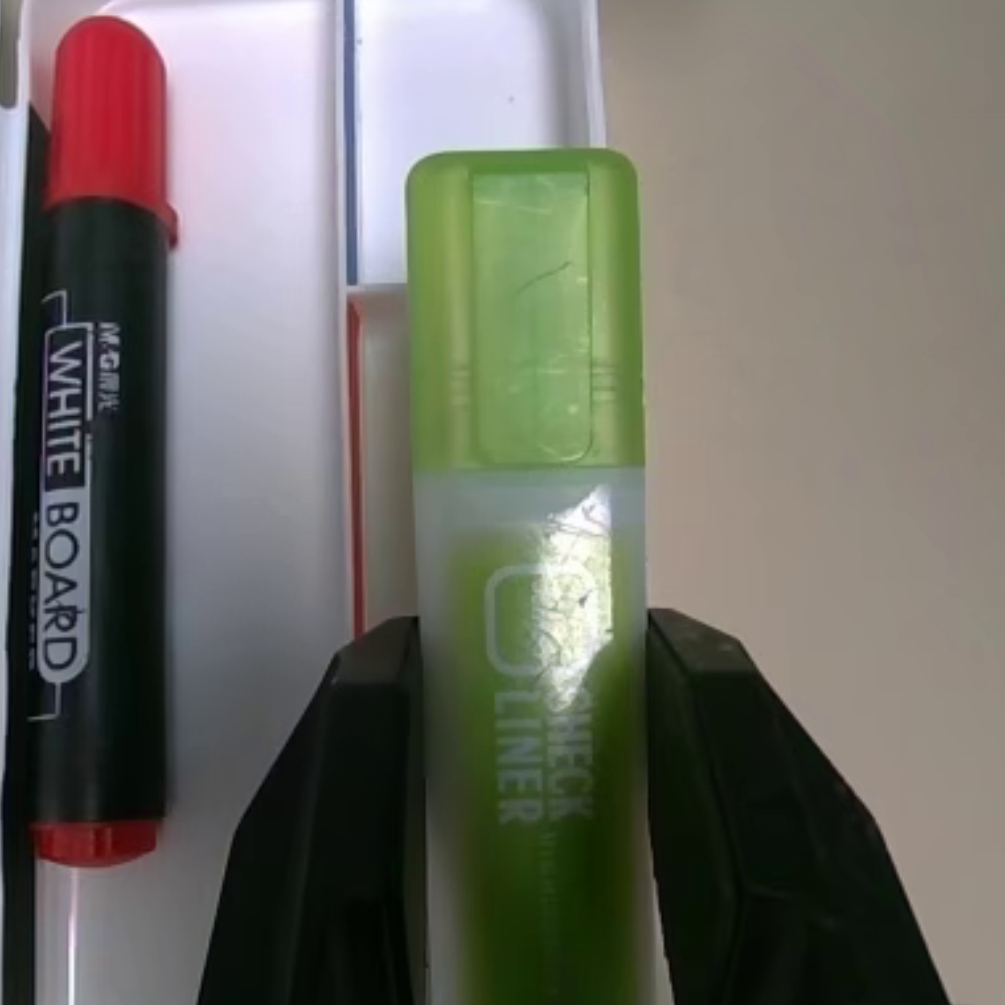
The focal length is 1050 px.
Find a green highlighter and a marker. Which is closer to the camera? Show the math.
Green highlighter: at (519, 236), depth ≈ 10.8 cm
Marker: at (91, 442), depth ≈ 14.1 cm
Comparison: 10.8 < 14.1
Closer: green highlighter
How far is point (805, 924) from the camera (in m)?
0.075
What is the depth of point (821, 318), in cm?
16.2
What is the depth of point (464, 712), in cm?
10.9
